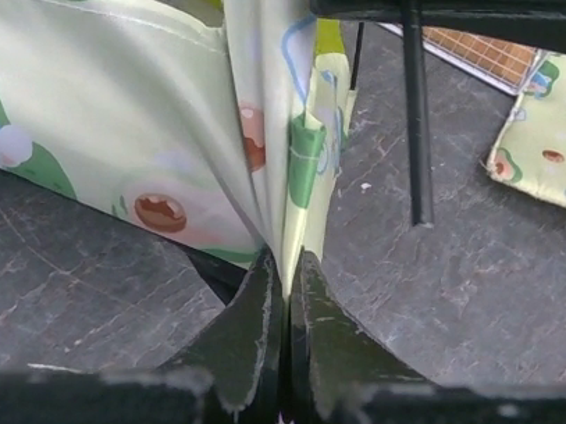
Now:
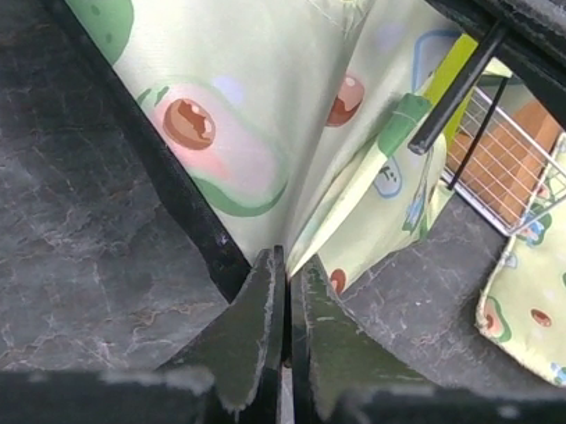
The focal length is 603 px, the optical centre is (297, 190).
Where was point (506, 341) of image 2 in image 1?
[518, 181]
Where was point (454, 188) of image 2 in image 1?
[450, 64]
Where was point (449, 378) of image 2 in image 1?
[472, 224]
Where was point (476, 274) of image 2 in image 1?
[487, 133]
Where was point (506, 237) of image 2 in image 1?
[514, 95]
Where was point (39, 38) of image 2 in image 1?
hidden
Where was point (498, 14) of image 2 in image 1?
moved
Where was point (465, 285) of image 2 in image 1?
[477, 145]
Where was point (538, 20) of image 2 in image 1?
moved
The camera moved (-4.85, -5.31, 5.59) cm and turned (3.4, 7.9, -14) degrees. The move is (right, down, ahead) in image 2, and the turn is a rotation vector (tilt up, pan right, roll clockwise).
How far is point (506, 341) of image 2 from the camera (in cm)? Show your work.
Match in image 1: (518, 181)
Lens distortion: small
Corrected for the turn = (518, 181) rotated by (-3.4, -7.9, 14) degrees = (421, 258)
Disparity in x = 421 - 506 = -85 px
Pixels from centre = 421 - 297 = 124 px
Depth = (focal length * move right - pixels from centre * move ahead) / disparity = (603 * (-4.85) - 124 * 5.59) / (-85) = (-2924.55 - 693.16) / (-85) = -3617.71 / (-85) = 42.6 cm
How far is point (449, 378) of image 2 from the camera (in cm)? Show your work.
Match in image 1: (472, 224)
Lens distortion: small
Corrected for the turn = (472, 224) rotated by (-3.4, -7.9, 14) degrees = (369, 289)
Disparity in y = 289 - 378 = -89 px
Pixels from centre = 289 - 190 = 99 px
Depth = (focal length * move down - pixels from centre * move ahead) / disparity = (603 * (-5.31) - 99 * 5.59) / (-89) = (-3201.93 - 553.41) / (-89) = -3755.34 / (-89) = 42.2 cm
